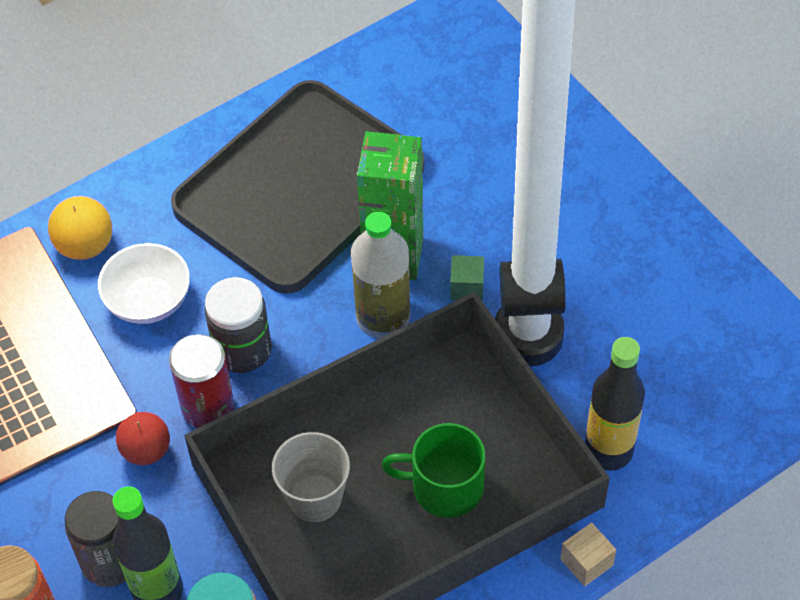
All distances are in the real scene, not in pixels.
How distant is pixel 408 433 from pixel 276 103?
54.3 cm

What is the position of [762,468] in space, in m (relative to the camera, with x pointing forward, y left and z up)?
(2.050, -0.436, -0.203)

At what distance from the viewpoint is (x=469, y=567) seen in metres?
1.946

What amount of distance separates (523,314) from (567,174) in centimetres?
32.0

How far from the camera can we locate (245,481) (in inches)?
80.75

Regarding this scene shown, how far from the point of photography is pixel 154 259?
2212mm

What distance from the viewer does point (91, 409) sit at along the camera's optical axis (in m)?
2.100

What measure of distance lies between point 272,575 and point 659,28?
175.0 centimetres

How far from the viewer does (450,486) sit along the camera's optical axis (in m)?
1.954

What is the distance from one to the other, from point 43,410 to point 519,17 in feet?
5.278

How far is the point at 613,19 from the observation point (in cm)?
337.4

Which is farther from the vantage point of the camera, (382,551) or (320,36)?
(320,36)

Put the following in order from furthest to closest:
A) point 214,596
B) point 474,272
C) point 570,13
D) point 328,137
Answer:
point 328,137 → point 474,272 → point 214,596 → point 570,13

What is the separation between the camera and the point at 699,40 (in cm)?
333.9

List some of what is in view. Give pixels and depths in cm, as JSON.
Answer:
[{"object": "bottle", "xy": [380, 278], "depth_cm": 205.0}]

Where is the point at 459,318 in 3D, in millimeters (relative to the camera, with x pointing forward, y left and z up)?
(2128, -74, -23)

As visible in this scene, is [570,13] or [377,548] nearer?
[570,13]

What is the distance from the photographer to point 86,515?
1898 millimetres
